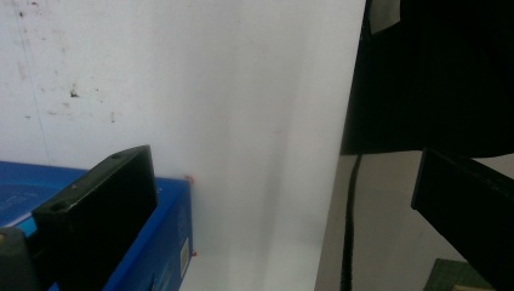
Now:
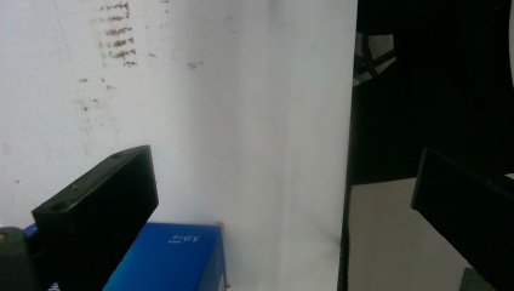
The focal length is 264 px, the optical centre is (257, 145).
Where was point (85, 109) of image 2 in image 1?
[21, 15]
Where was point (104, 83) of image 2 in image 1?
out of view
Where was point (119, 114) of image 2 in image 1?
[67, 26]
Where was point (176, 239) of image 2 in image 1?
hidden
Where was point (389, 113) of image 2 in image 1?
[393, 73]
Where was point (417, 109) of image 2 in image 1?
[425, 70]
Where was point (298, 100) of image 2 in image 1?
[297, 25]
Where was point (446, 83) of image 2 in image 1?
[461, 40]
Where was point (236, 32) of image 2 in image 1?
out of view
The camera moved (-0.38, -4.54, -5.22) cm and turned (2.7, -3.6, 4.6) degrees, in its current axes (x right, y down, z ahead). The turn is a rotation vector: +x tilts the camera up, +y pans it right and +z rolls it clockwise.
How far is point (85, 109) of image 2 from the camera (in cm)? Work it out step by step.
Same point in image 1: (21, 15)
Lens distortion: small
Without the rotation = (21, 15) rotated by (-2.7, 3.6, -4.6) degrees = (45, 53)
Disparity in y = 53 - 109 = -56 px
Pixels from centre = 53 - 145 = -92 px
Depth = (focal length * move down - pixels from centre * move ahead) / disparity = (264 * (-4.54) - (-92) * (-5.22)) / (-56) = (-1198.56 - 480.24) / (-56) = -1678.8 / (-56) = 30.0 cm
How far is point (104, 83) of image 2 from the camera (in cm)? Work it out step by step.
Same point in image 1: out of view, so can't triangulate
Depth ~ 28.8 cm
